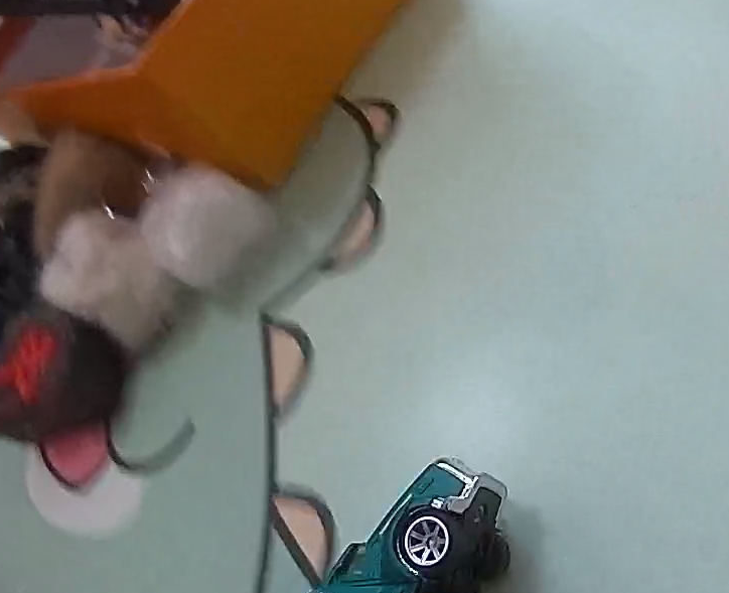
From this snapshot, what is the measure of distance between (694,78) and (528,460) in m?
0.120

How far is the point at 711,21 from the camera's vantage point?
0.160 meters

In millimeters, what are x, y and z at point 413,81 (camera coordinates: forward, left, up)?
(206, -16, 76)

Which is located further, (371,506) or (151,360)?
(151,360)

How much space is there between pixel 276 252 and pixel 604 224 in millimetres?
100

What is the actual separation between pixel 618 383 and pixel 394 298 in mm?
63

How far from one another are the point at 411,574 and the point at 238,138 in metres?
0.149

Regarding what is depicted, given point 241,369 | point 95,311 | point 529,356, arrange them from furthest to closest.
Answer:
1. point 95,311
2. point 241,369
3. point 529,356

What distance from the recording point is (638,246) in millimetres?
138

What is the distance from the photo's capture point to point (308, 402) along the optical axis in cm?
16.2

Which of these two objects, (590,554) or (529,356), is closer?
(590,554)

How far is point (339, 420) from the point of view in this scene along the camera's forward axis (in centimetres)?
15.4

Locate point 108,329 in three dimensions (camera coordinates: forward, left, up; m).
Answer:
(0.205, 0.089, -0.008)

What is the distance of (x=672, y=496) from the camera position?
0.108 meters

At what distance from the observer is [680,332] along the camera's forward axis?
0.123 meters

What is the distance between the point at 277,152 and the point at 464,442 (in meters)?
0.123

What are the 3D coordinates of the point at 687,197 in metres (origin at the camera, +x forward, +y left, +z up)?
(0.137, -0.077, 0.028)

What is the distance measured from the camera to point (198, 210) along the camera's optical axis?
0.194 meters

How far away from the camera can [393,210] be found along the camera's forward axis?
180mm

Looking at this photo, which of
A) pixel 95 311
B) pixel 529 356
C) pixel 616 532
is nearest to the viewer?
pixel 616 532

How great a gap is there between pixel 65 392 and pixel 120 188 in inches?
3.17

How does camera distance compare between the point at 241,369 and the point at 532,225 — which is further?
the point at 241,369

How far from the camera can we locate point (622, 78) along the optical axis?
0.165 meters
